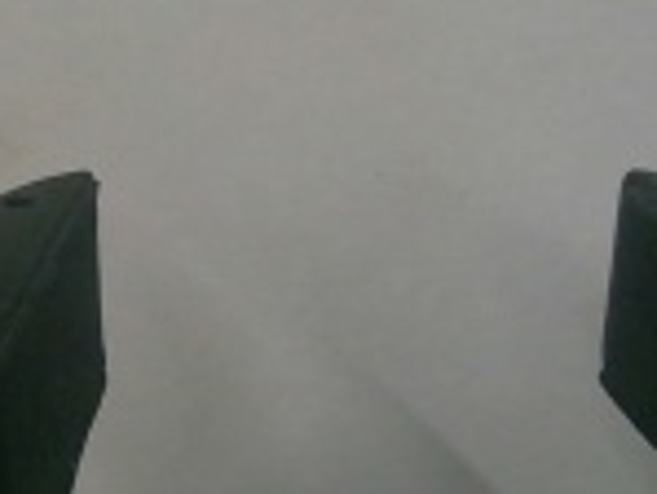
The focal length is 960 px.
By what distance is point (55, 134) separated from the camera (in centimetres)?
16.6

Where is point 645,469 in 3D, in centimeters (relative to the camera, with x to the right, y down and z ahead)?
(4.1, 2.9, 13.1)

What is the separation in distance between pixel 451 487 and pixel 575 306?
3.4cm

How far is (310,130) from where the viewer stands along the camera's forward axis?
16.5 cm

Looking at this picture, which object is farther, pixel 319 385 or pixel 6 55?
pixel 6 55

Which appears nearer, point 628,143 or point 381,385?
point 381,385

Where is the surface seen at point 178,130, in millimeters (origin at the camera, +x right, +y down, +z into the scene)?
(-26, -21, 166)

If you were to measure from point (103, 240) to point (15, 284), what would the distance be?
7.8 cm

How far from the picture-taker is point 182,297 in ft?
0.48

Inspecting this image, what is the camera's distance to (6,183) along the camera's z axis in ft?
0.52

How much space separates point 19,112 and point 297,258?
0.197 feet

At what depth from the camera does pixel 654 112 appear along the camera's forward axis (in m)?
0.17

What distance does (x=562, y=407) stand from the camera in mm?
136

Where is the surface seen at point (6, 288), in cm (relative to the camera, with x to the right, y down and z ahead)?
(-2.5, 0.3, 7.4)

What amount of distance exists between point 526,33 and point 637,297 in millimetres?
93

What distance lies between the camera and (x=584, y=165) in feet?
0.53

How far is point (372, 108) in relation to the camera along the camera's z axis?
168mm

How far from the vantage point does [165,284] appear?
0.484ft

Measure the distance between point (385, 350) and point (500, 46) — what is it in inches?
2.61

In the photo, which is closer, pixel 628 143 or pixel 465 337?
pixel 465 337
